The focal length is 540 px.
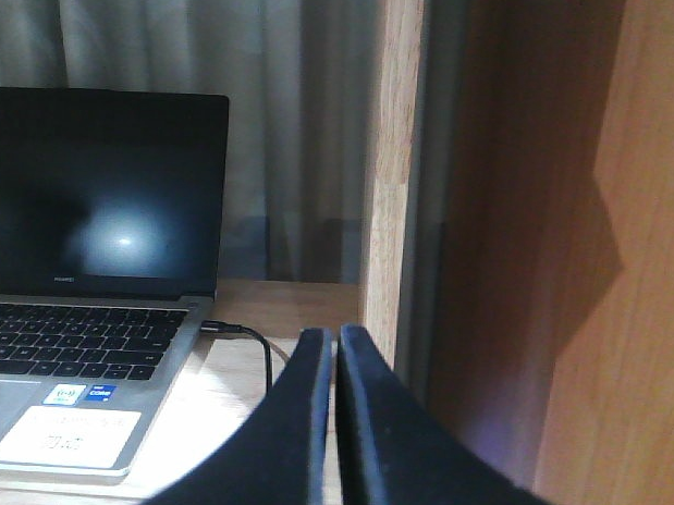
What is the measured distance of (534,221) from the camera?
472 mm

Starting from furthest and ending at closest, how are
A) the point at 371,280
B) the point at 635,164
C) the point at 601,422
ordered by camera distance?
the point at 601,422, the point at 635,164, the point at 371,280

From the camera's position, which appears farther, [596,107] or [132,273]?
[132,273]

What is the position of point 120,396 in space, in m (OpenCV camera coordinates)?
(-0.160, 0.106, 0.402)

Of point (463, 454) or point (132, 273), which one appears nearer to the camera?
point (463, 454)

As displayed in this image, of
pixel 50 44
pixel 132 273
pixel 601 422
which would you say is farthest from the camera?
pixel 50 44

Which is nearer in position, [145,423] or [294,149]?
[145,423]

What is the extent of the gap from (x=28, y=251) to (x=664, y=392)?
0.558 m

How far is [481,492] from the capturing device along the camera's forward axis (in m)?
0.063

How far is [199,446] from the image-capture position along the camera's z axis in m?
0.375

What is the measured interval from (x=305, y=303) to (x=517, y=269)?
22.1cm

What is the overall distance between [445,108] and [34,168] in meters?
0.487

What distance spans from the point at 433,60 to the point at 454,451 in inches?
26.48

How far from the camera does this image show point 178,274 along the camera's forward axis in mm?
552

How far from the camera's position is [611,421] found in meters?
0.377

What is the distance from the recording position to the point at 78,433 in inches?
14.39

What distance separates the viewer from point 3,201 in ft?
1.803

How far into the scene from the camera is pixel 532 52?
485 millimetres

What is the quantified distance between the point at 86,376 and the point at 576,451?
14.89 inches

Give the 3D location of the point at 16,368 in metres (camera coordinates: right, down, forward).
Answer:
(-0.251, 0.091, 0.427)

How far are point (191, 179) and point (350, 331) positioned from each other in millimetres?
479

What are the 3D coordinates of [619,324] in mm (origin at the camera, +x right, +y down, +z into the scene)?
(187, 48, 364)

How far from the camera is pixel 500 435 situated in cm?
56.9
